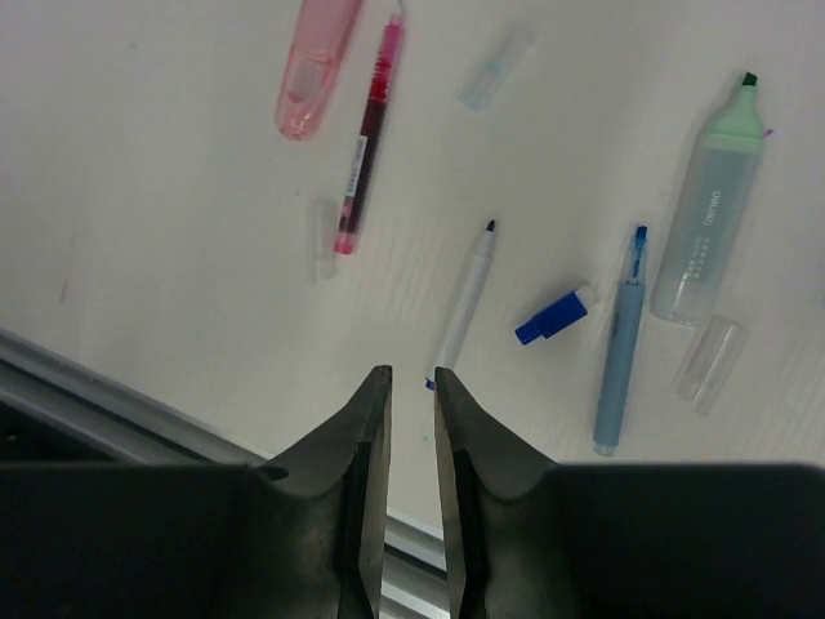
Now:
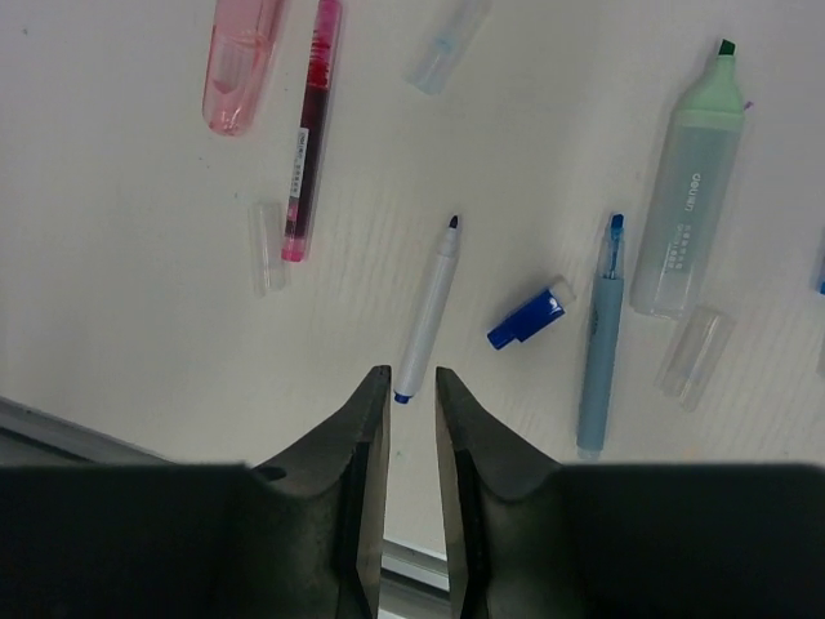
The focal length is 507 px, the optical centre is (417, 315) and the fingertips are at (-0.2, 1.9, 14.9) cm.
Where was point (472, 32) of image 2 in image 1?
[519, 58]
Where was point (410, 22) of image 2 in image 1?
[464, 48]
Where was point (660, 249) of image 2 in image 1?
[680, 259]
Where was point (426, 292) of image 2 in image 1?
[462, 288]
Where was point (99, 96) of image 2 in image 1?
[189, 101]
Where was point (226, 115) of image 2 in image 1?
[295, 122]
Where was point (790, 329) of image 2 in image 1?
[804, 343]
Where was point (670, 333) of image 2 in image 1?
[688, 339]
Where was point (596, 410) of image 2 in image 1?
[613, 409]
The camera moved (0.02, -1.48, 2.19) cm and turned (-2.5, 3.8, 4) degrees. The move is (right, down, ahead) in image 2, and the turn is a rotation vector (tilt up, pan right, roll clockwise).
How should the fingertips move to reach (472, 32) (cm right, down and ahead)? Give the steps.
Match in image 1: (519, 58)
Lens distortion: small
Corrected for the turn = (519, 58) rotated by (2.5, -3.8, -4) degrees = (467, 27)
Shift in x = 467 - 472 = -5 px, too small to triangulate
Depth by eye ≈ 20.2 cm
Right of the camera = (x - centre x) × depth / focal length = (472 - 417) × 20.2 / 507 = 2.2 cm
Down from the camera = (y - centre y) × depth / focal length = (32 - 315) × 20.2 / 507 = -11.3 cm
Offset = (right, down, depth) - fingertips = (2.2, -11.3, 20.2) - (-0.2, 1.9, 14.9) = (2.4, -13.2, 5.3) cm
Would the fingertips close on that exact spot? no
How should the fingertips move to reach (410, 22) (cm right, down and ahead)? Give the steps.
Match in image 1: (464, 48)
Lens distortion: small
Corrected for the turn = (464, 48) rotated by (2.5, -3.8, -4) degrees = (411, 18)
Shift in y = 18 - 22 = -4 px, too small to triangulate
Depth by eye ≈ 20.6 cm
Right of the camera = (x - centre x) × depth / focal length = (410 - 417) × 20.6 / 507 = -0.3 cm
Down from the camera = (y - centre y) × depth / focal length = (22 - 315) × 20.6 / 507 = -11.9 cm
Offset = (right, down, depth) - fingertips = (-0.3, -11.9, 20.6) - (-0.2, 1.9, 14.9) = (-0.1, -13.8, 5.7) cm
Would the fingertips close on that exact spot? no
